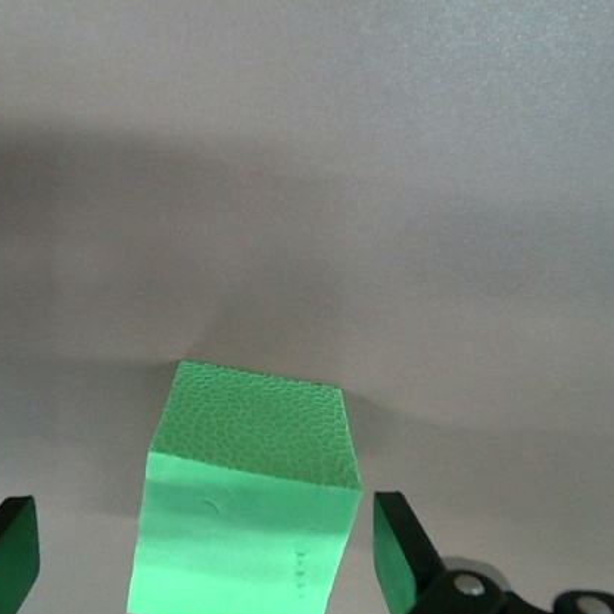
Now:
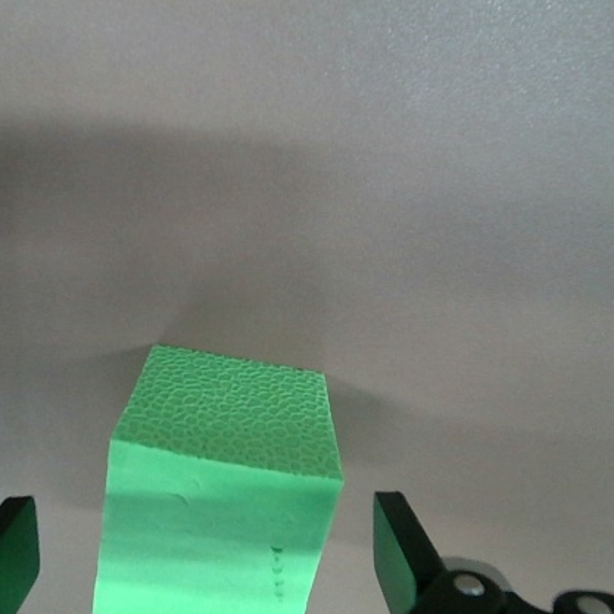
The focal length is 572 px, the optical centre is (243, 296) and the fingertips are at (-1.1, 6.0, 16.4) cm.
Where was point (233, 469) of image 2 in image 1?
[260, 479]
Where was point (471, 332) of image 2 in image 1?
[479, 348]
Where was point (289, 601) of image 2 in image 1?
[310, 602]
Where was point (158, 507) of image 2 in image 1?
[190, 514]
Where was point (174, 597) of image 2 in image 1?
[203, 597]
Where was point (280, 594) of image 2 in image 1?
[302, 595]
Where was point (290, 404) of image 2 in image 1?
[311, 418]
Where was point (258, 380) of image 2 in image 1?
[280, 395]
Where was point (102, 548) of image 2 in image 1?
[137, 551]
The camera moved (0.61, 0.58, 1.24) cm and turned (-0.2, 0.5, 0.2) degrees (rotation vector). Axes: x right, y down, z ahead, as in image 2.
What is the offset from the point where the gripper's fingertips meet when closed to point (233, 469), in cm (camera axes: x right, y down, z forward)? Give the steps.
Match in image 1: (260, 479)
Lens distortion: small
With the camera's turn undone = (260, 479) rotated by (0.2, -0.5, -0.2) degrees = (256, 477)
Parallax in x = 256 - 233 = 23 px
Pixels from centre = 256 - 243 = 13 px
Depth = (focal length * move right - pixels from centre * move ahead) / parallax = (572 * 0.61 - 13 * 1.24) / 23 = (348.92 - 16.12) / 23 = 332.8 / 23 = 14.5 cm
Right of the camera = (x - centre x) * depth / focal length = (233 - 243) * 14.5 / 572 = -0.3 cm
Down from the camera = (y - centre y) * depth / focal length = (469 - 296) * 14.5 / 572 = 4.4 cm
From the fingertips = (right, down, depth) - fingertips = (-0.3, 4.4, 14.5) - (-1.1, 6.0, 16.4) = (0.8, -1.6, -1.9) cm
Would closing now pinch that exact spot? maybe
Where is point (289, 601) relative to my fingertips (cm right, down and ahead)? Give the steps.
Match in image 1: (310, 602)
Lens distortion: small
With the camera's turn undone = (310, 602) rotated by (0.2, -0.5, -0.2) degrees = (306, 599)
Parallax in x = 306 - 289 = 17 px
Pixels from centre = 306 - 243 = 63 px
Depth = (focal length * move right - pixels from centre * move ahead) / parallax = (572 * 0.61 - 63 * 1.24) / 17 = (348.92 - 78.12) / 17 = 270.8 / 17 = 15.9 cm
Right of the camera = (x - centre x) * depth / focal length = (289 - 243) * 15.9 / 572 = 1.3 cm
Down from the camera = (y - centre y) * depth / focal length = (601 - 296) * 15.9 / 572 = 8.5 cm
From the fingertips = (right, down, depth) - fingertips = (1.3, 8.5, 15.9) - (-1.1, 6.0, 16.4) = (2.4, 2.5, -0.5) cm
Would closing now pinch that exact spot? no
